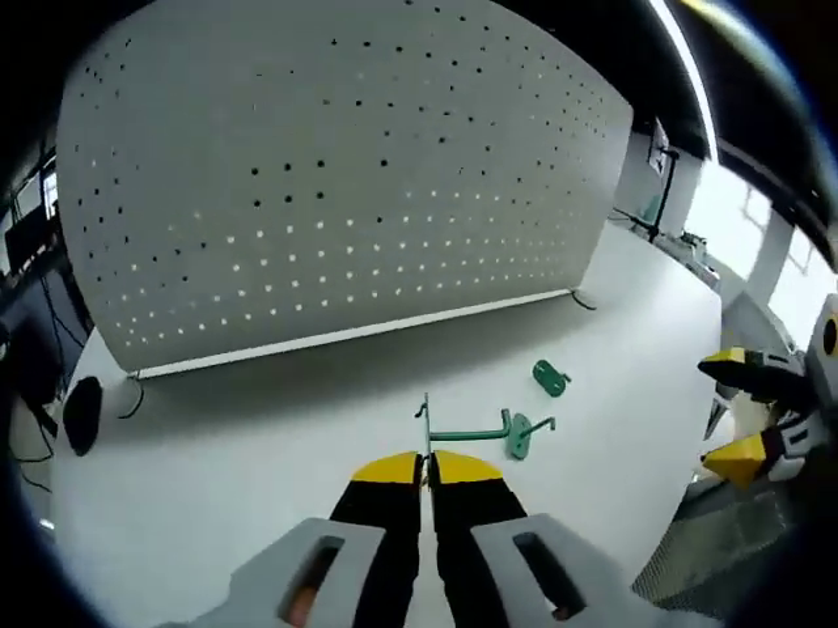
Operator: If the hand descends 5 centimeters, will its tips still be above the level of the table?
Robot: yes
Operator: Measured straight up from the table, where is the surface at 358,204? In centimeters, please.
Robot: approx. 14.5 centimeters
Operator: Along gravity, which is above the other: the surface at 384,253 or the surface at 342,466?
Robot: the surface at 384,253
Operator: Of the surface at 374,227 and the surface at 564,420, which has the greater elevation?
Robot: the surface at 374,227
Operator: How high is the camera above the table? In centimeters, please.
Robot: approx. 20.8 centimeters
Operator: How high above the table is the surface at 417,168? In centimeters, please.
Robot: approx. 17.8 centimeters
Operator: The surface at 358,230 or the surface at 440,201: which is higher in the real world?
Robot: the surface at 440,201
